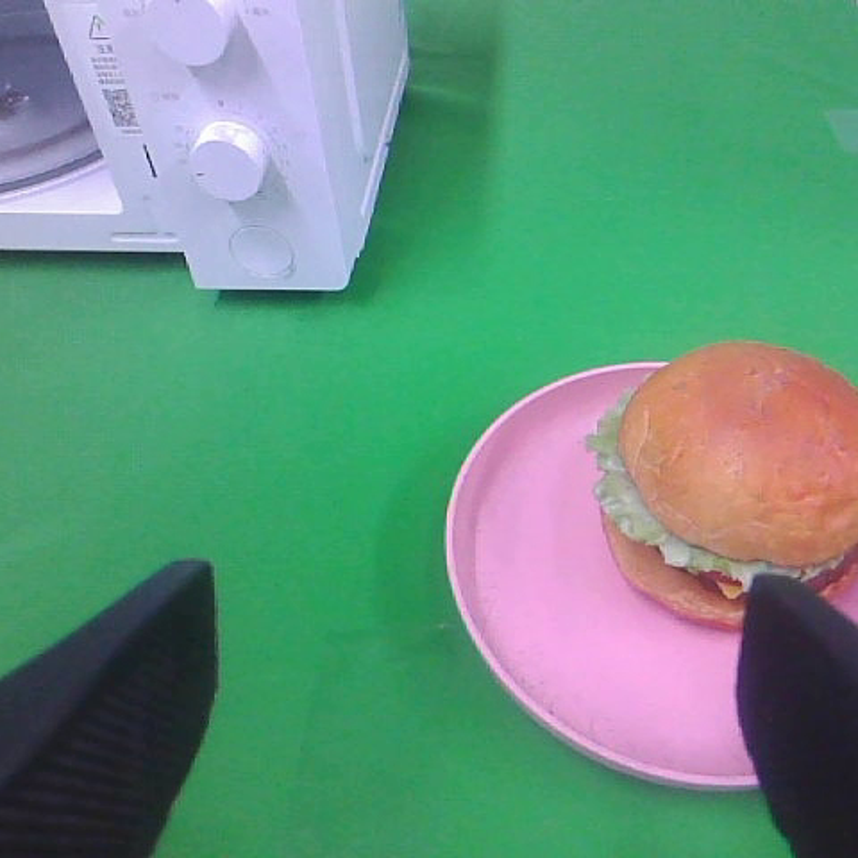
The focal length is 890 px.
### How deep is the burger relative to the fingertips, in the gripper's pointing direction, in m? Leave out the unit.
0.180

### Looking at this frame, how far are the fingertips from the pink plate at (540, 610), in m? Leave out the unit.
0.262

